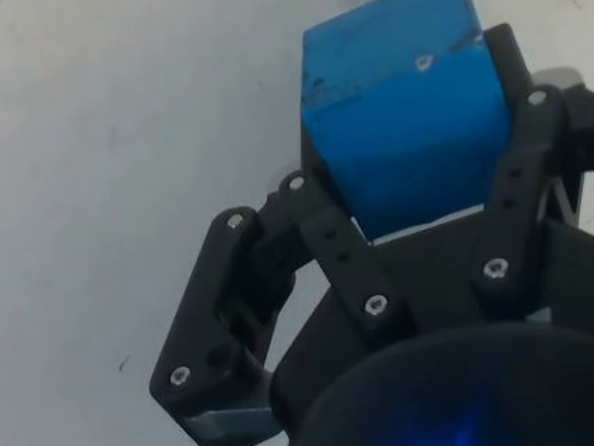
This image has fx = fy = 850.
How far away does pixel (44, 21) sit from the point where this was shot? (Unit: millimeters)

398 mm

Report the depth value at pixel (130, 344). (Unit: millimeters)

533 mm

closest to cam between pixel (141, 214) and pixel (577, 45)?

pixel (577, 45)

